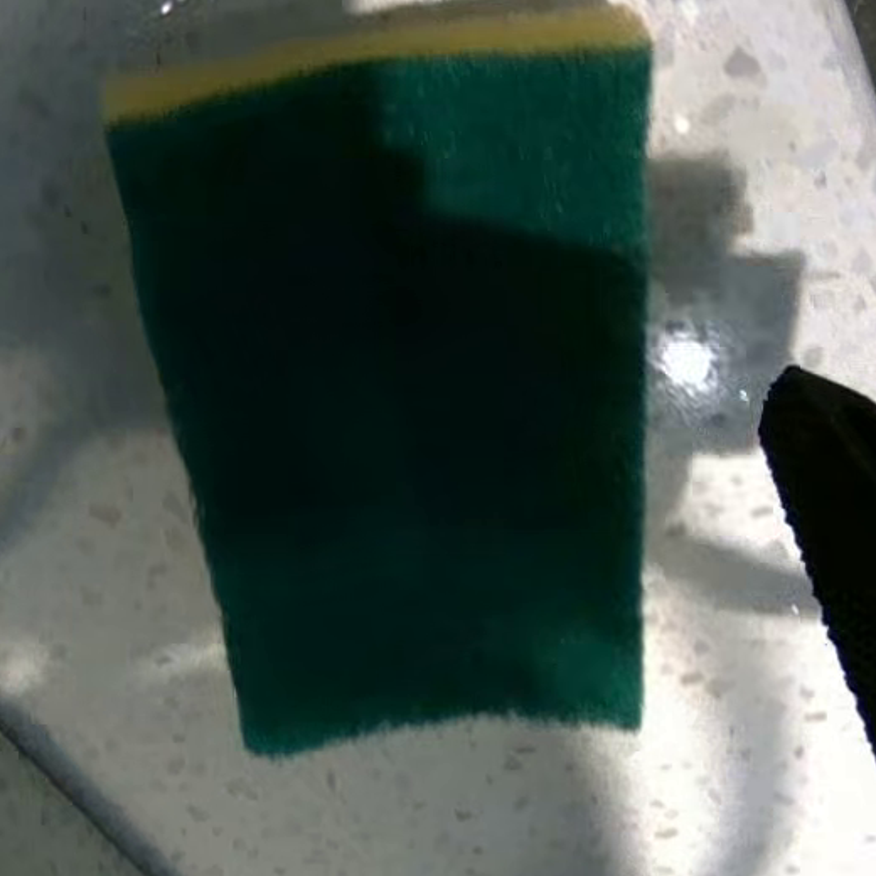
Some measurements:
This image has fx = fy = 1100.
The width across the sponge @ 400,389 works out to 6 cm.
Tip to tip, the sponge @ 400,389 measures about 9 cm.
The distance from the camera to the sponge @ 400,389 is 13 cm.
